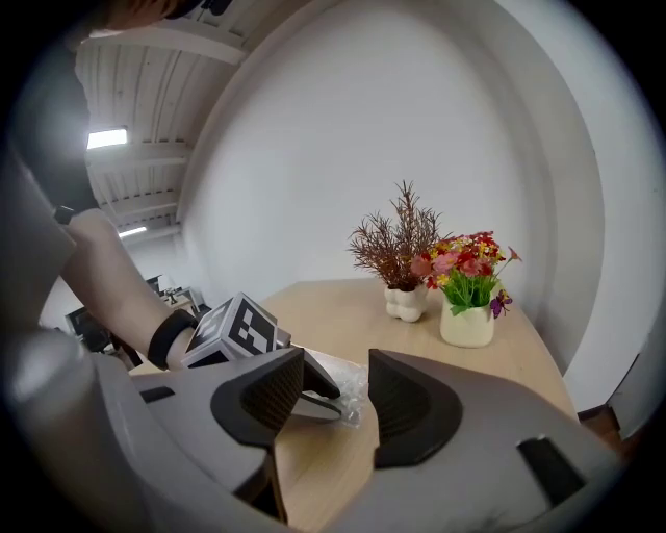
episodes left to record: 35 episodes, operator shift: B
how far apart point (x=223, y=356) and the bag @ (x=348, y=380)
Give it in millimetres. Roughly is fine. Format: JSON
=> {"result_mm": 207}
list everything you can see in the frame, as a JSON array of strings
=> ["gripper jaws", "wooden table", "white pot with reddish-brown plant", "pale pot with colorful flowers", "clear plastic", "person's arm with black wristband", "cube with black and white marker", "white wall", "ceiling lights"]
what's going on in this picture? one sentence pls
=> A gripper faces a light wooden table with two potted plants and some clear plastic, while a person's arm reaches in from the left next to a marker cube.
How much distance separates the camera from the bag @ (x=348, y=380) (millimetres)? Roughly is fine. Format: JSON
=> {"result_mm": 226}
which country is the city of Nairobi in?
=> Kenya
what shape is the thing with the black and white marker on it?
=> Cube-shaped
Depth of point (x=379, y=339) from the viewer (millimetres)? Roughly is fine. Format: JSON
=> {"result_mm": 316}
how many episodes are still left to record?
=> 35 episodes
